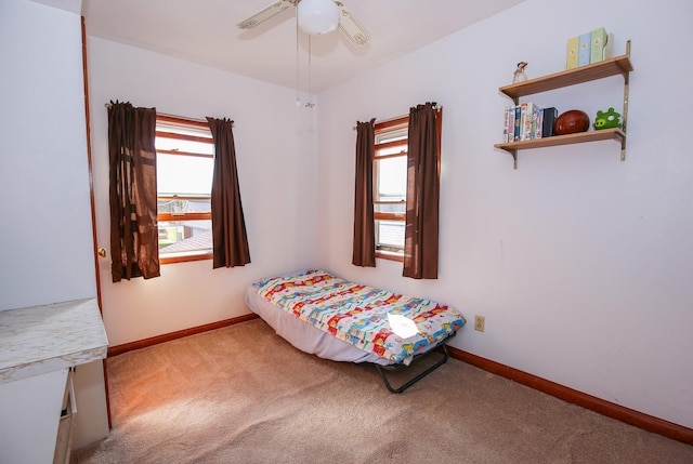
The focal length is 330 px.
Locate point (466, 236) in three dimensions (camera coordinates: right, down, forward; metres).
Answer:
(0.94, 0.03, 2.57)

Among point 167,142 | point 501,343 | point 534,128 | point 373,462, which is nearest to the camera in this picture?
point 373,462

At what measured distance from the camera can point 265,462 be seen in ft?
5.24

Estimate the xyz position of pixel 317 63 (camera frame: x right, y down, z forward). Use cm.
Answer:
(-27, -158, 305)

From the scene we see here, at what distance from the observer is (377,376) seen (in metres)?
2.37

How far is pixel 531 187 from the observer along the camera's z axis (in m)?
2.21

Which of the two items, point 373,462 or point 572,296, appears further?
point 572,296

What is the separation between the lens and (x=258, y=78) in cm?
342

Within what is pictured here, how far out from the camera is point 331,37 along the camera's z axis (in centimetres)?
260

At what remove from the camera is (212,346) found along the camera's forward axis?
2895mm

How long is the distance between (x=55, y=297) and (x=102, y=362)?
0.46m

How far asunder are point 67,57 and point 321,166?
2.60 metres

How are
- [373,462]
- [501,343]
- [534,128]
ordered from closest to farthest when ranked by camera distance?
[373,462]
[534,128]
[501,343]

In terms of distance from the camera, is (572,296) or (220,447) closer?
(220,447)

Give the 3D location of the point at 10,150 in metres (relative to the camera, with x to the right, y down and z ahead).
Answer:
(-1.46, -0.35, 1.42)

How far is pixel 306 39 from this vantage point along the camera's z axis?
2617 millimetres

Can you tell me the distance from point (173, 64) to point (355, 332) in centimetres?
282

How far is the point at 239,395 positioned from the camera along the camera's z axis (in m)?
2.16

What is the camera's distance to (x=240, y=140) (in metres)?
3.36

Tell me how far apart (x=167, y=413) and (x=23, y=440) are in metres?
1.09

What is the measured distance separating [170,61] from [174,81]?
17cm

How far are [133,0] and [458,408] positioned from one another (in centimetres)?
331

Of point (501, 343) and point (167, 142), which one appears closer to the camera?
point (501, 343)
